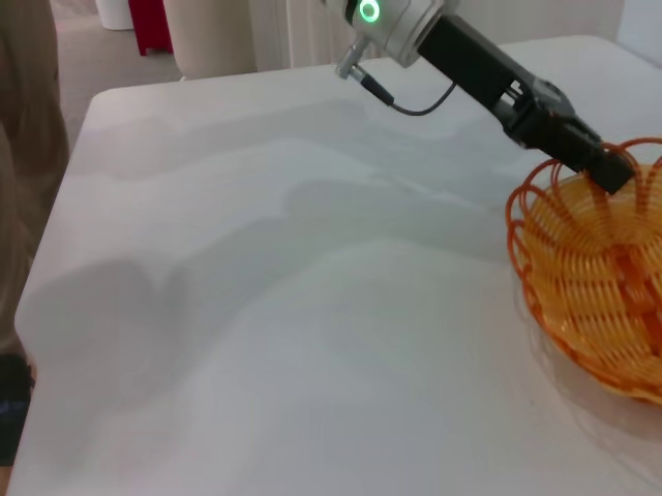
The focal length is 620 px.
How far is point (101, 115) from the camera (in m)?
0.626
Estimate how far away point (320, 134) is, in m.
0.567
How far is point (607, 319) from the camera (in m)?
0.339
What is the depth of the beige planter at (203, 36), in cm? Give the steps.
True size ≈ 27.4 cm
Edge pixels: (173, 40), (251, 31)
Size in the image = √((251 − 173)² + (40 − 31)²) = 79 px
Distance from the camera = focal length × true size ÷ size in the image = 620 × 27.4 ÷ 79 = 215.0 cm
